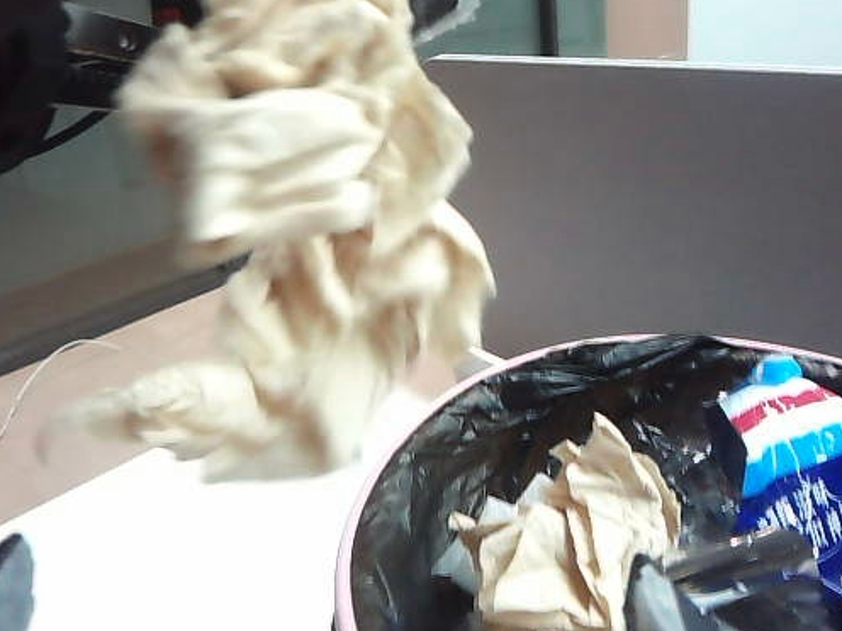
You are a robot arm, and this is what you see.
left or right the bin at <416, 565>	Right.
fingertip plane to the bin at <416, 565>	11.9 centimeters.
